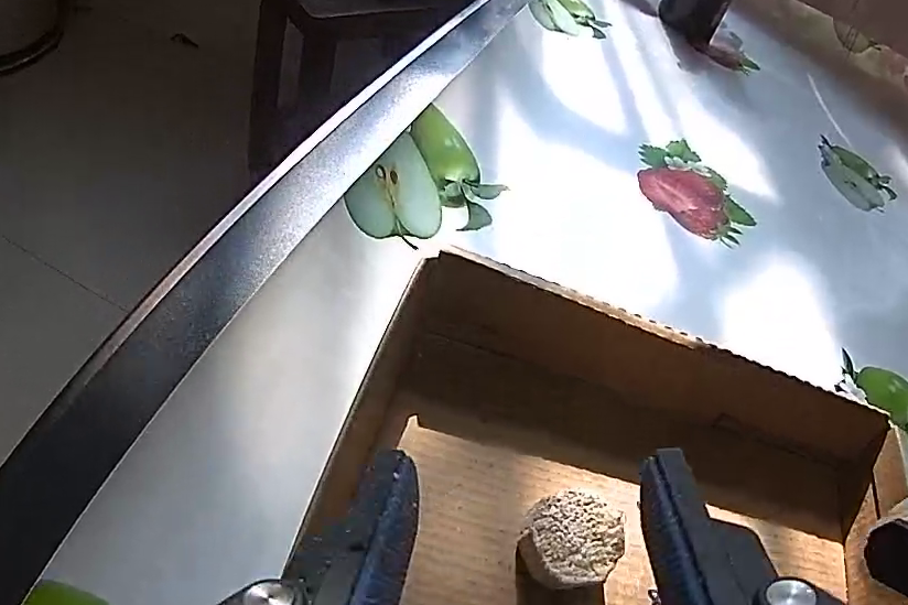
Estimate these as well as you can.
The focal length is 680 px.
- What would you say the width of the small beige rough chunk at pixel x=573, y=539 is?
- I'd put it at 3.2 cm.
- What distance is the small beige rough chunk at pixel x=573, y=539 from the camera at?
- Roughly 19.2 cm from the viewpoint.
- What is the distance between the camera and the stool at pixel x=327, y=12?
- Approximately 94.9 cm.
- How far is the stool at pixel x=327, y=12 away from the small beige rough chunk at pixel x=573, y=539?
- My estimate is 96.4 cm.
